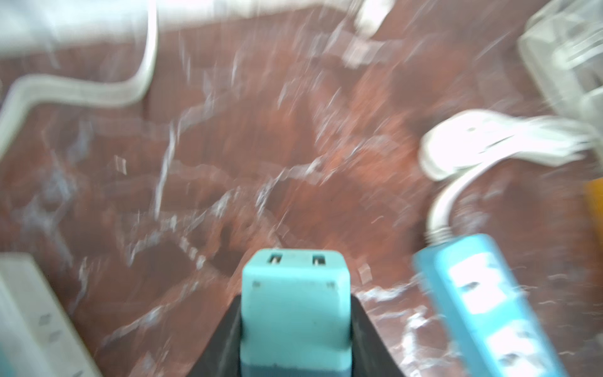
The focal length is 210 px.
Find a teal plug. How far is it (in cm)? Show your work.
Pixel: (296, 338)
Endpoints: (241, 313), (350, 313)
Size in the image = 350 − 241 = 109 px
Physical size ≈ 4.0 cm
Depth = focal length × physical size / size in the image = 210 × 4.0 / 109 = 7.7 cm
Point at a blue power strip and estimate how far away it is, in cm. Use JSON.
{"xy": [468, 279], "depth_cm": 17.5}
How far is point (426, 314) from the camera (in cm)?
19.0
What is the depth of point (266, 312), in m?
0.076
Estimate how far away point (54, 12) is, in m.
0.234
